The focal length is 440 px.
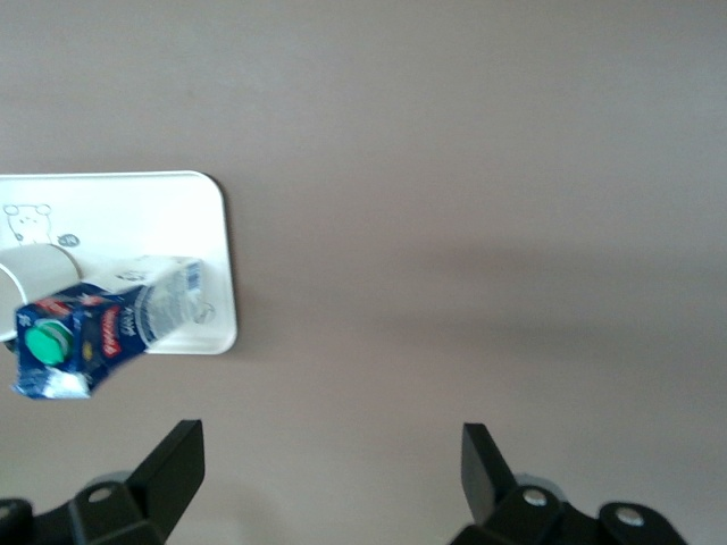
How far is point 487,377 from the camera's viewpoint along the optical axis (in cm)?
52.8

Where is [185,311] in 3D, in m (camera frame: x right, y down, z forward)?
(-0.205, 0.043, 0.498)

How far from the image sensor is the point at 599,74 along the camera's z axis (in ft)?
1.412

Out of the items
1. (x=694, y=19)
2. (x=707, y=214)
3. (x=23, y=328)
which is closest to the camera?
(x=23, y=328)

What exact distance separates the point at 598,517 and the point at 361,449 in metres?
0.504

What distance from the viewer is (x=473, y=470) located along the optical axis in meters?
0.132

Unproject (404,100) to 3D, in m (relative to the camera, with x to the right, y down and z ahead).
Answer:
(0.040, -0.180, 0.453)

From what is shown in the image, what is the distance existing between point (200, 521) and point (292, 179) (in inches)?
19.98

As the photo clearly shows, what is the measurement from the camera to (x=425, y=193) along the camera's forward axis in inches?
18.76

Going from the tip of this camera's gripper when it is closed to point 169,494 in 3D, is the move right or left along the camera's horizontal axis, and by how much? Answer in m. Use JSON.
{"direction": "left", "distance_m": 0.045}

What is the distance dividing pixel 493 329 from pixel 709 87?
1.053 ft

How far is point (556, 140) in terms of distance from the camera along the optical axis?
450 millimetres

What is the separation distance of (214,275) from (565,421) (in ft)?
1.511

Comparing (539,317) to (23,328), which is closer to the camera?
(23,328)

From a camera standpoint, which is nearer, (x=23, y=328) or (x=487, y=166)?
(x=23, y=328)

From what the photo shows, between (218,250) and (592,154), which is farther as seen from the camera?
(218,250)

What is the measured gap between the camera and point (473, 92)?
0.445 m

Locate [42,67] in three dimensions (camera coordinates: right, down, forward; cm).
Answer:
(-35.4, -22.6, 47.6)

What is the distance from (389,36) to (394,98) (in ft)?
0.192

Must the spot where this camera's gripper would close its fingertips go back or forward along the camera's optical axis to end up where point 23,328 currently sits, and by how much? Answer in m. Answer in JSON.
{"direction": "forward", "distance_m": 0.177}

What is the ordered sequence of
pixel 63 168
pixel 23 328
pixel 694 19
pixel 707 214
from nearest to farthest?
pixel 23 328, pixel 694 19, pixel 707 214, pixel 63 168

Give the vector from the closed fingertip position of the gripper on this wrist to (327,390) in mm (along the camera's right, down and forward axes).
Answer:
(-38, 86, 388)

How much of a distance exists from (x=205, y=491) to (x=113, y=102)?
51.3cm

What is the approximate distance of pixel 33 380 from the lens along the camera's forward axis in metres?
0.343

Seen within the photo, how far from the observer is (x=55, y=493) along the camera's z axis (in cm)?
63.8

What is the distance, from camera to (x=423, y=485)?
57.7 centimetres

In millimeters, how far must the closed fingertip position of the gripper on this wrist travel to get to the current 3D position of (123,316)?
310
